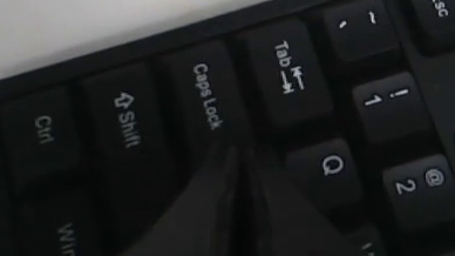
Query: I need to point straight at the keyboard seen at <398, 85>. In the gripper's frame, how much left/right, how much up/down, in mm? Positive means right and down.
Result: 36, -22
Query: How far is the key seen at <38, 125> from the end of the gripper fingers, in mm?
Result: 50
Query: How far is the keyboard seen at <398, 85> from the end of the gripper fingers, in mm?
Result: 46
